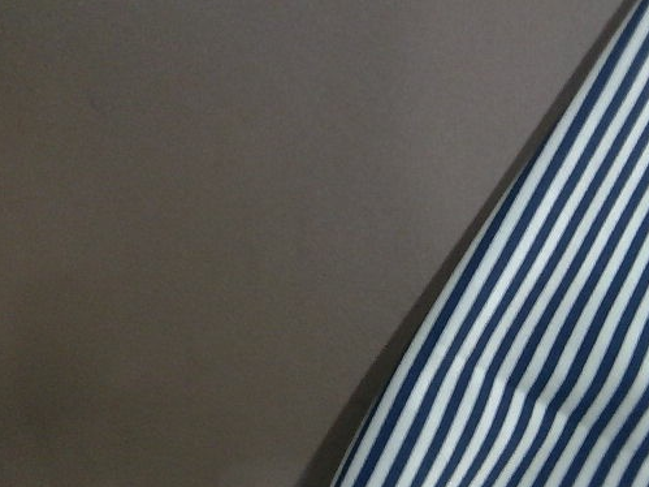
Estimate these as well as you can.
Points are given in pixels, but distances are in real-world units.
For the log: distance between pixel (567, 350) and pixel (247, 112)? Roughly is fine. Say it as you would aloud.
eleven centimetres

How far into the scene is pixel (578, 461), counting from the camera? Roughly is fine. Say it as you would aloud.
sixteen centimetres

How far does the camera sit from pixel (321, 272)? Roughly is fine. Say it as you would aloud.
seventeen centimetres

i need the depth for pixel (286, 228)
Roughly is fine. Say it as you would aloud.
seventeen centimetres

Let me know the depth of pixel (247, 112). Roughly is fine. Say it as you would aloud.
seventeen centimetres

